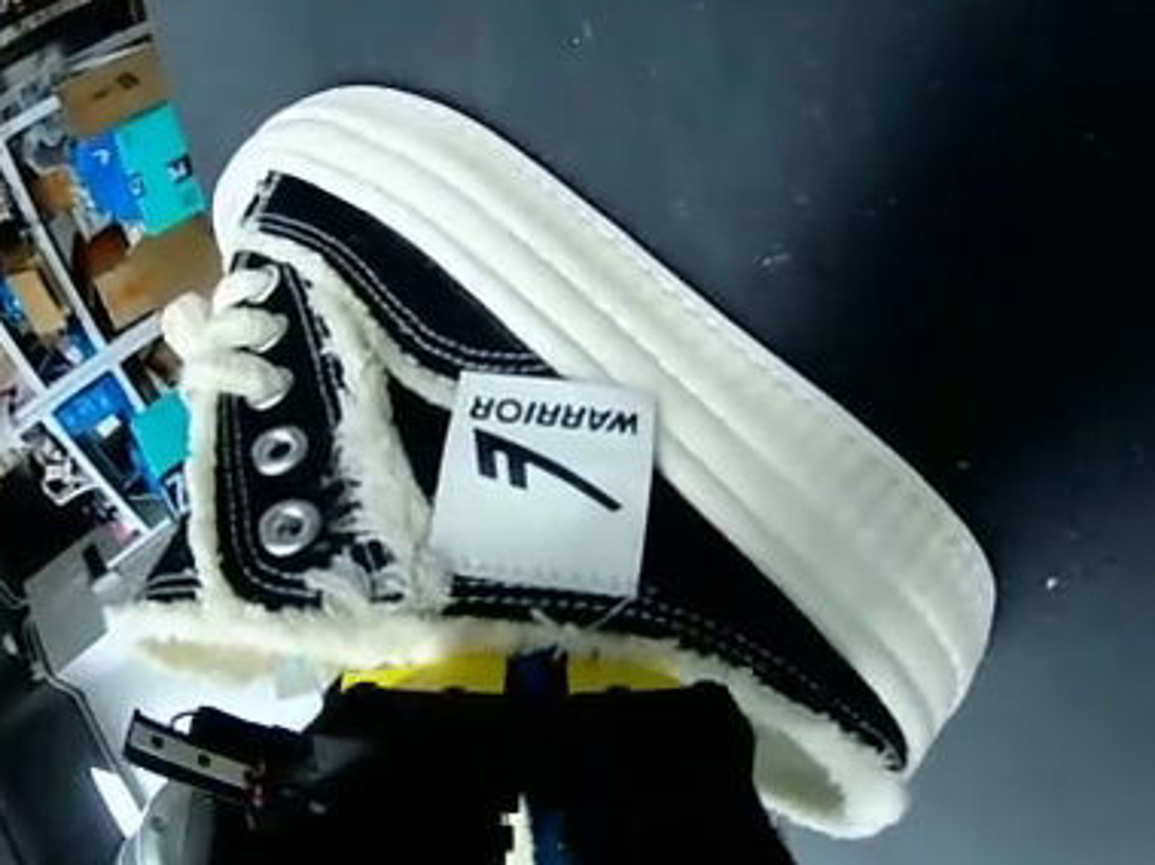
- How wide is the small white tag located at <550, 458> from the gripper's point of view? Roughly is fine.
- Best guess: 3 centimetres.
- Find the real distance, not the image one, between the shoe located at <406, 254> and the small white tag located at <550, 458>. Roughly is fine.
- It comes to 6 centimetres.
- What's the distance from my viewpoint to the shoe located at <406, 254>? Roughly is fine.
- Its depth is about 13 centimetres.
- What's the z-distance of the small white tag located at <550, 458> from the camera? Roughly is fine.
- Around 10 centimetres.
